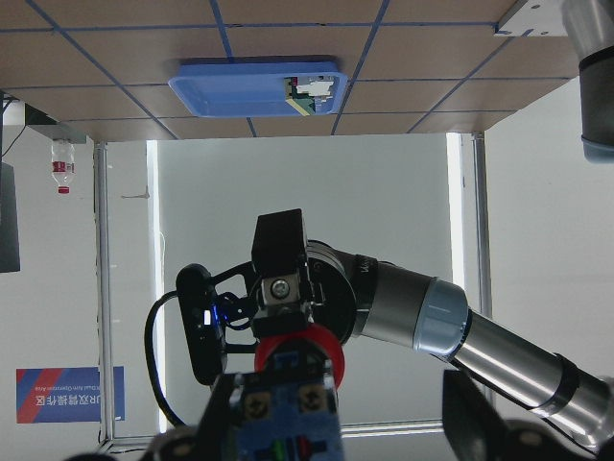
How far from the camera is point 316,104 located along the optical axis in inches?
37.87

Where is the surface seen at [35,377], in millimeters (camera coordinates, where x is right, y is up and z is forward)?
(-1450, -780, 2349)

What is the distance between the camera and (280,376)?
0.188 meters

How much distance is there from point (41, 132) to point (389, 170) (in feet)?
5.302

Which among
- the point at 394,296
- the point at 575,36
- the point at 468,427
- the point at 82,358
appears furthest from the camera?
the point at 82,358

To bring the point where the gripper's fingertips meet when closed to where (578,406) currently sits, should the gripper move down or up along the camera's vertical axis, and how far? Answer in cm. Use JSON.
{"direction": "down", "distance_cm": 16.0}

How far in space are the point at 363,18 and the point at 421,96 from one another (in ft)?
1.399

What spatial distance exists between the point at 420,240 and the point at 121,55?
6.179ft

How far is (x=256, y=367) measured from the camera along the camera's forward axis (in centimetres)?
25.7

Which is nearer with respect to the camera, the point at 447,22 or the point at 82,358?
the point at 447,22

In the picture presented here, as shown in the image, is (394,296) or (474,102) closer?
(394,296)

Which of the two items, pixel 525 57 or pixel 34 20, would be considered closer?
pixel 34 20

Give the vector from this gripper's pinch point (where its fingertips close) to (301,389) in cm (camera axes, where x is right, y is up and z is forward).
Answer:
(-1.5, -0.9, 2.7)

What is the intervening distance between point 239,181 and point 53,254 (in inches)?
41.34

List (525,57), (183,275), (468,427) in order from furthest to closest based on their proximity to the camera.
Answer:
1. (525,57)
2. (183,275)
3. (468,427)

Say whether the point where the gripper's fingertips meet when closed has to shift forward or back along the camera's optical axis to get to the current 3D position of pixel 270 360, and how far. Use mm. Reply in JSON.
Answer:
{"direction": "forward", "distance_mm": 31}

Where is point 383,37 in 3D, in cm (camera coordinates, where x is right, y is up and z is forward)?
(12.3, 31.9, 73.9)

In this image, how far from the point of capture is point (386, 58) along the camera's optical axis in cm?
82.1

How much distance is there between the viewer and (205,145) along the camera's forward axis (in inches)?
92.41

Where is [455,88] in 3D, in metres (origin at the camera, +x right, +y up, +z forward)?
(0.330, 0.320, 1.009)

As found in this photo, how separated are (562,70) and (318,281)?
2.837 ft

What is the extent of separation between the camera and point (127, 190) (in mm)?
2336

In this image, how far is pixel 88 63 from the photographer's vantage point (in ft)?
2.587

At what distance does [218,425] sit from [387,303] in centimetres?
32.5

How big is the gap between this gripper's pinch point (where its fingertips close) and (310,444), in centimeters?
3.7

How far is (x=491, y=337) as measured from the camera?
1.787 feet

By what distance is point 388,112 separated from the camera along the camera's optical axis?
1.169 metres
